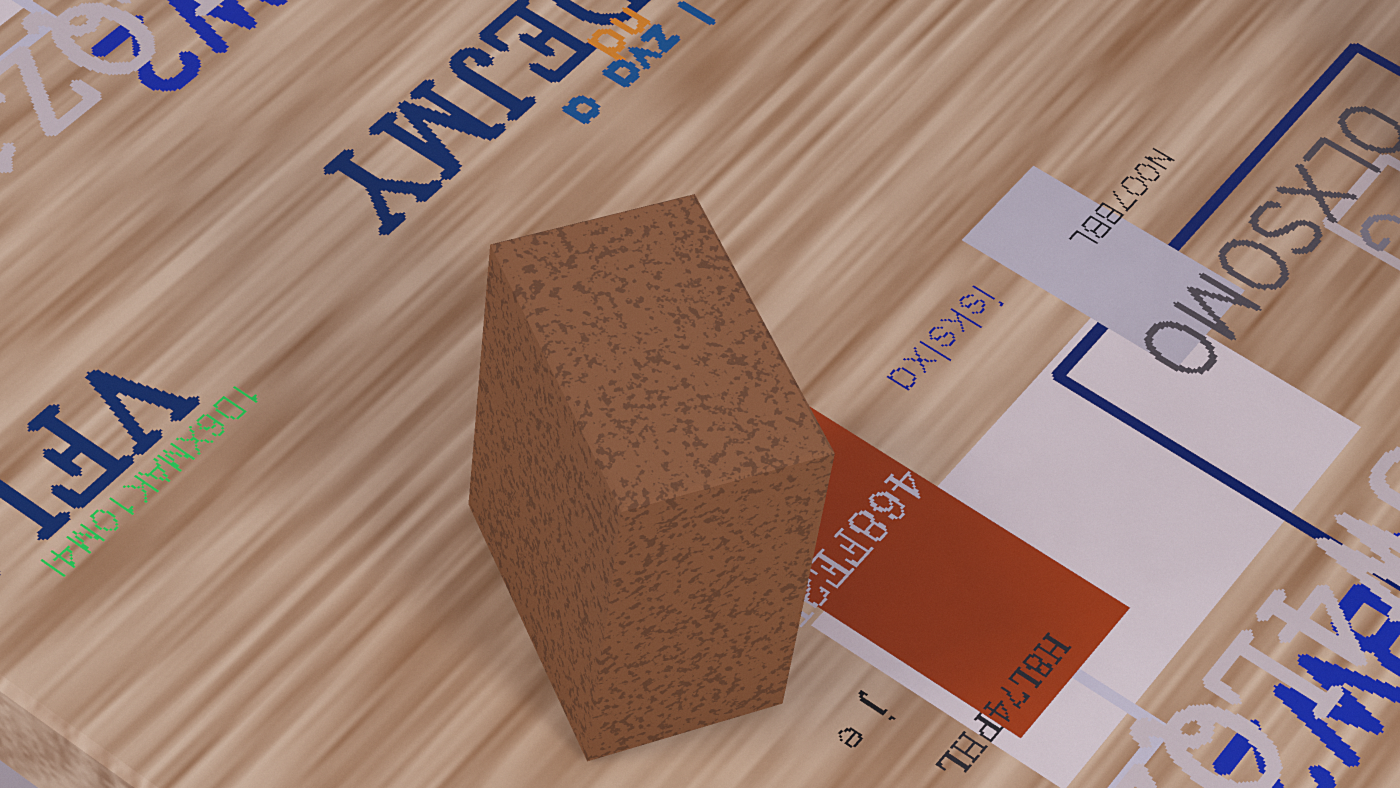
Query: What is the distance between the camera and the box at column 644, row 474? Use millimeters. Format: JSON
Result: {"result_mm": 649}
Query: depth of the spot at pixel column 586, row 33
Use millimeters. Format: JSON
Result: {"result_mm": 831}
Query: What's the depth to the spot at pixel column 592, row 595? Use millimeters. Format: JSON
Result: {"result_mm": 675}
Query: What is the direct line distance between the spot at pixel column 545, row 612 and the box at column 644, row 474? Use millimeters. Format: JSON
Result: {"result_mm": 68}
Query: What is the distance between the camera and the spot at pixel column 545, row 612? Use millimeters. Format: JSON
Result: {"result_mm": 708}
Query: How far off is the spot at pixel column 579, row 461 from whoever took this picture? Use millimeters. Format: JSON
Result: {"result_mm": 661}
Query: What is the distance between the camera and the spot at pixel column 675, row 607? Use millimeters. Format: JSON
Result: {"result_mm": 676}
